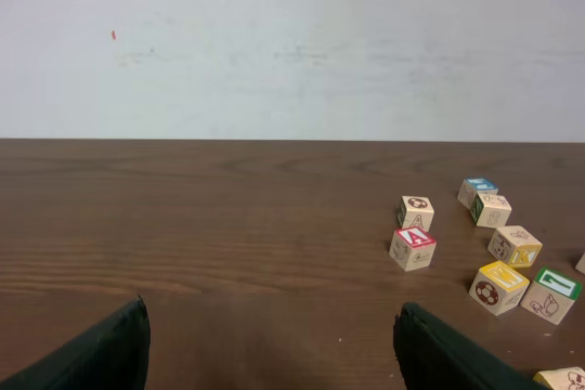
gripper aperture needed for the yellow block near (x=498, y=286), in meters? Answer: Approximately 0.040 m.
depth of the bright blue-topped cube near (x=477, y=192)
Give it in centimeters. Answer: Somewhere near 41.5 cm.
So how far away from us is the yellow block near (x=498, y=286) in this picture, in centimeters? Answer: Approximately 29.2 cm.
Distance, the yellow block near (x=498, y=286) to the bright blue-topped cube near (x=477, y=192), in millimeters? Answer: 156 mm
